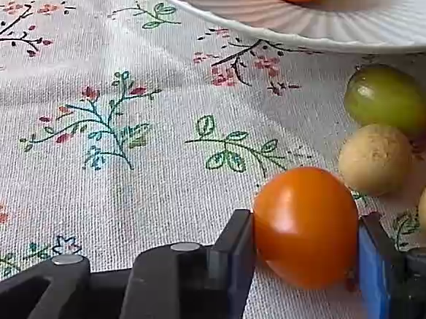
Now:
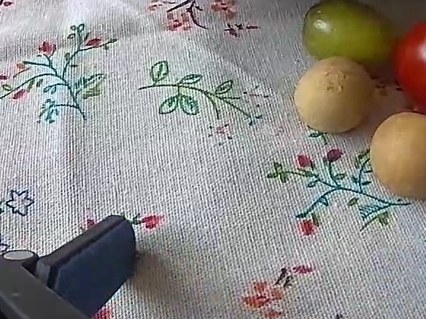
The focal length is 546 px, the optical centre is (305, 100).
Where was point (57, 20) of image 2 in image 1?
[100, 64]
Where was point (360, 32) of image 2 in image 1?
[401, 100]
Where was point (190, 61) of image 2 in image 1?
[235, 118]
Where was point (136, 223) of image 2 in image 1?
hidden
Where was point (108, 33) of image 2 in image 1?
[152, 83]
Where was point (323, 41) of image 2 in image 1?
[367, 107]
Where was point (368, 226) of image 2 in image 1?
hidden
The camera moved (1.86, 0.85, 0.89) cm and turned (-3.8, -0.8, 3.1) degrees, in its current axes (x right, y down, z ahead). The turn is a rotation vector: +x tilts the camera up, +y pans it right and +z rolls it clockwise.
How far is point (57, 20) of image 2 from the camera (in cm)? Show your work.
Same point in image 1: (100, 64)
Lens distortion: too large to triangulate
Estimated depth ≈ 20.8 cm
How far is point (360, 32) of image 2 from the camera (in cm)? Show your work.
Same point in image 1: (401, 100)
Lens distortion: small
With the camera's turn undone = (401, 100) rotated by (3.8, 0.8, -3.1) degrees = (408, 58)
Disparity in x = 408 - 360 = 48 px
Pixels from centre = 408 - 305 = 103 px
Depth = (focal length × move right - pixels from centre × move ahead) / disparity = (546 × 1.86 - 103 × 0.89) / 48 = (1015.56 - 91.67) / 48 = 923.89 / 48 = 19.2 cm
